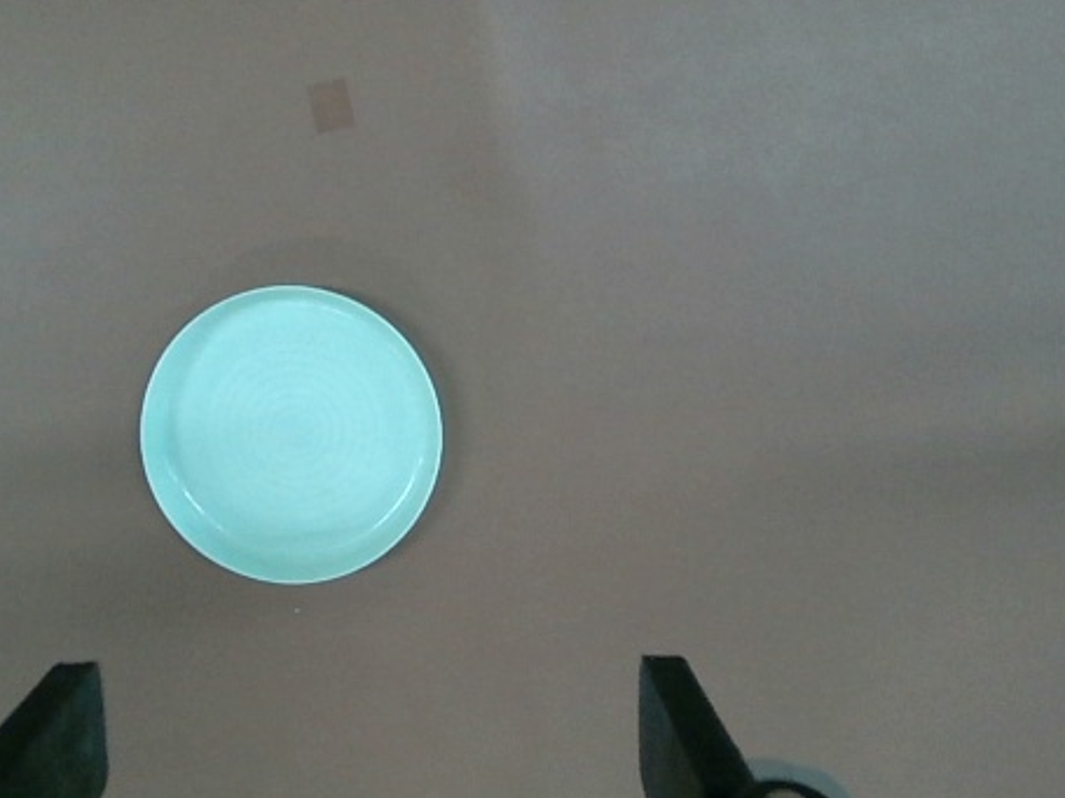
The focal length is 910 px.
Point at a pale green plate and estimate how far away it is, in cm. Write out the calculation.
Position in the image: (293, 415)
Edge pixels: (141, 434), (441, 434)
Apparent size = 441 - 141 = 300 px
Physical size ≈ 18.6 cm
Depth = focal length · physical size / apparent size = 910 · 18.6 / 300 = 56.4 cm
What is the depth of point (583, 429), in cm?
57.0
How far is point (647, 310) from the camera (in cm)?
56.3
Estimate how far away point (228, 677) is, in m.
0.589
